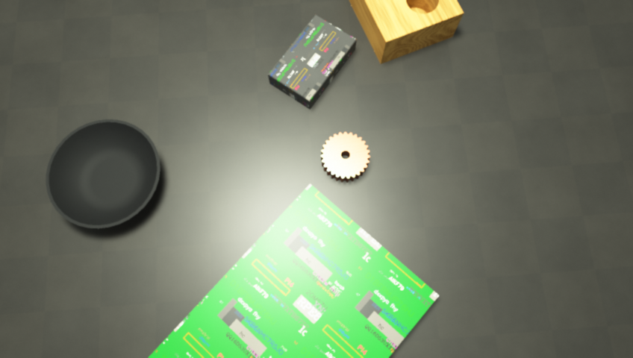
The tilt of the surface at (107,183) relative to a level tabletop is 0 deg.
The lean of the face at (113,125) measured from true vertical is 29 deg.
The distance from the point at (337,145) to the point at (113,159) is 9 in.
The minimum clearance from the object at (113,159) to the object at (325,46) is 5 in.
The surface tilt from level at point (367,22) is 90 deg.
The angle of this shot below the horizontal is 74 deg.
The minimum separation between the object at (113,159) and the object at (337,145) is 6 in.
